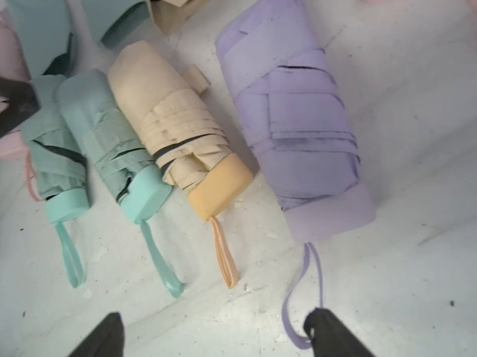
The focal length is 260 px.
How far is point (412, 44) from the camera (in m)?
0.167
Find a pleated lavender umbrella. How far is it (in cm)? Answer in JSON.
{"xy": [301, 141], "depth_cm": 17.1}
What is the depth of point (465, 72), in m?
0.155
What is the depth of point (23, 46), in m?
0.337
